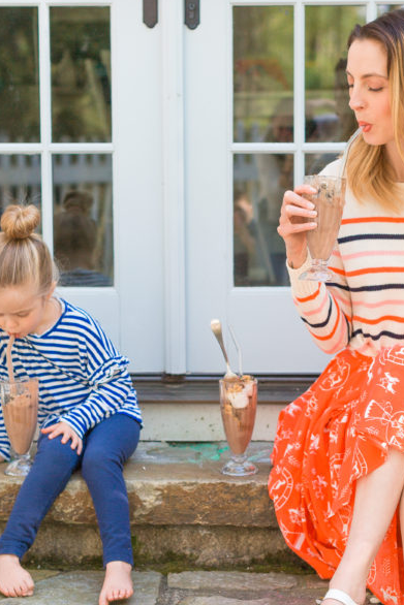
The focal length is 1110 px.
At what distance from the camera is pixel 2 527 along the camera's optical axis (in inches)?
104

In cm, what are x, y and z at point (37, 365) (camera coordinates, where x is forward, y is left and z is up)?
(270, 39, -15)

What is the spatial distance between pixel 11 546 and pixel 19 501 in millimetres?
99

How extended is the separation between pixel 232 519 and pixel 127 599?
1.08ft

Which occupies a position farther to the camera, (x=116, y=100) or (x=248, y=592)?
(x=116, y=100)

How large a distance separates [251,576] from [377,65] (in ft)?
3.84

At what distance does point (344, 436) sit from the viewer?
225 cm

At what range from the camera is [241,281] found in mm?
3074

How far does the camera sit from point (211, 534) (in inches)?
102

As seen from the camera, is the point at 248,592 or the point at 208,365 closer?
the point at 248,592

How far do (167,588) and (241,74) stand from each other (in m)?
1.38

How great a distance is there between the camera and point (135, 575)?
2.54 meters

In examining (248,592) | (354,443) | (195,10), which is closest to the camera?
(354,443)

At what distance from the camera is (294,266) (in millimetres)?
2197

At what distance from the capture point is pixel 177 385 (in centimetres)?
303

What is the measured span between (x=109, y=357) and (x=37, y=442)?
10.7 inches

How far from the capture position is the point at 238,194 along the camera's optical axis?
305 centimetres

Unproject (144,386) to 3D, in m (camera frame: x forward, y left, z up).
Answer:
(3.03, 0.16, -0.23)

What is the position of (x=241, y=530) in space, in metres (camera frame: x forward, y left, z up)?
(2.59, -0.09, -0.53)

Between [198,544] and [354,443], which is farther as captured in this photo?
[198,544]

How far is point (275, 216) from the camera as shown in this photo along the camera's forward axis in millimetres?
3052

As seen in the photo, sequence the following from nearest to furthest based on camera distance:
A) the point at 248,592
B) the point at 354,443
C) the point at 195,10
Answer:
the point at 354,443 < the point at 248,592 < the point at 195,10

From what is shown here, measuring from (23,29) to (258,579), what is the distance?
5.24ft
